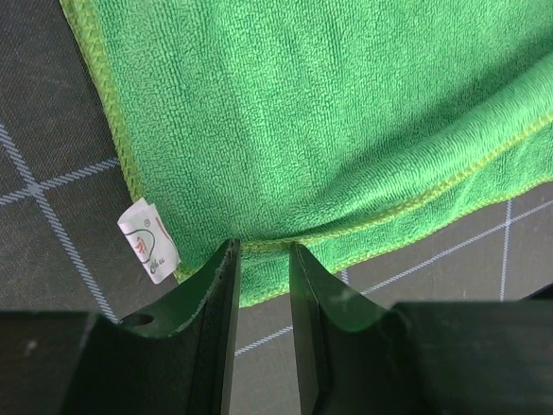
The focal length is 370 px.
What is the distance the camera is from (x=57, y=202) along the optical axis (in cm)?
12.7

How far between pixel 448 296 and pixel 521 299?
7.3 centimetres

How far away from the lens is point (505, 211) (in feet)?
0.699

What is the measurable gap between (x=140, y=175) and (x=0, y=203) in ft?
0.151

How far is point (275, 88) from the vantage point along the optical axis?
0.436 feet

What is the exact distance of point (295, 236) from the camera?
15.9 centimetres

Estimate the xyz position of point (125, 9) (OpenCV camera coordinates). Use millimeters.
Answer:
(-45, -59, 108)

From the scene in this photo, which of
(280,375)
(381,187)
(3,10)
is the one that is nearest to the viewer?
(3,10)

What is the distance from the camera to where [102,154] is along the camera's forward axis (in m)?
0.126

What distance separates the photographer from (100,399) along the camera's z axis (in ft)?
0.112

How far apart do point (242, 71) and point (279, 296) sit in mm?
104

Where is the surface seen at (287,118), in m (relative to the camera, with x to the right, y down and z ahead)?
(0.004, -0.033, 0.139)

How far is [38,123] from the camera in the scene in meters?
0.116

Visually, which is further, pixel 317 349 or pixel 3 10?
pixel 3 10

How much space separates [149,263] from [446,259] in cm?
16.2

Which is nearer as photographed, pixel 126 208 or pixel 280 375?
pixel 126 208

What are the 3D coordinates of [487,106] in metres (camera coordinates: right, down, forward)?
(0.094, -0.045, 0.164)

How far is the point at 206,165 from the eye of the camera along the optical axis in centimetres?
13.6

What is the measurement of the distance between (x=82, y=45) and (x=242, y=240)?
8.8cm

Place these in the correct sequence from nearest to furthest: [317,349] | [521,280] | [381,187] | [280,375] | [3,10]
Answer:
1. [317,349]
2. [3,10]
3. [381,187]
4. [280,375]
5. [521,280]

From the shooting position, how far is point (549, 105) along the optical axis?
0.551 feet

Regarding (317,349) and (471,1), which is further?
(471,1)
